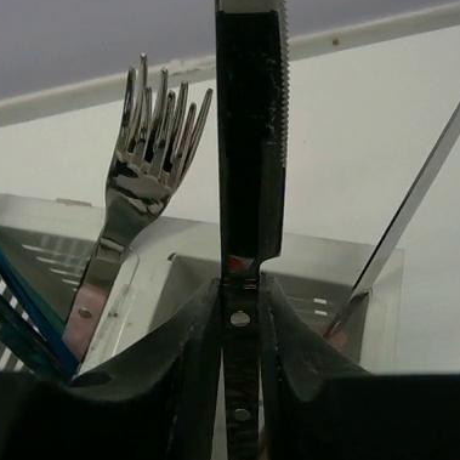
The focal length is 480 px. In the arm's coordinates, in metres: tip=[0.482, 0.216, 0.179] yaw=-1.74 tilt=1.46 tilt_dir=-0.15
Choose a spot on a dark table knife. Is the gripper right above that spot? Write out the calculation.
Dark table knife: pixel (250, 22)
Where the gripper would land: (291, 406)
Gap right in the picture ≈ 0.017 m, after correcting for the viewing angle (in raw pixels, the point is left of the landing spot)
Gap up in the picture ≈ 0.012 m
Picture right, in the arm's axes = (cos(yaw), sin(yaw)) = (cos(-1.74), sin(-1.74)) = (-0.168, -0.986)
Picture up, in the arm's axes = (-sin(yaw), cos(yaw)) = (0.986, -0.168)
Move = gap right * picture right + gap up * picture up = 0.017 * (-0.168, -0.986) + 0.012 * (0.986, -0.168) = (0.009, -0.019) m
Goal = tip + move = (0.482, 0.216) + (0.009, -0.019) = (0.491, 0.197) m
Length of the move = sqrt(0.009^2 + (-0.019)^2) = 0.021 m
Lined up (within 0.02 m)? 0.021 >= 0.02, so no
